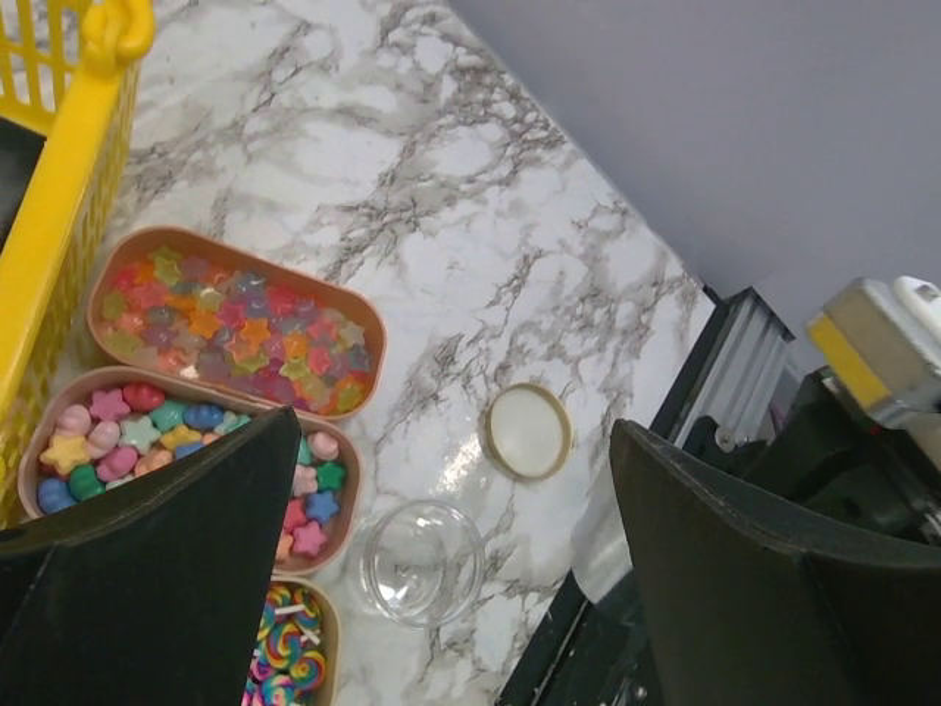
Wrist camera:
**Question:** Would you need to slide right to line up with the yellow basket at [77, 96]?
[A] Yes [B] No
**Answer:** [B] No

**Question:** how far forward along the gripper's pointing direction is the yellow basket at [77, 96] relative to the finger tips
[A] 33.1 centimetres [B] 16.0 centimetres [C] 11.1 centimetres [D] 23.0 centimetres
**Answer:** [C] 11.1 centimetres

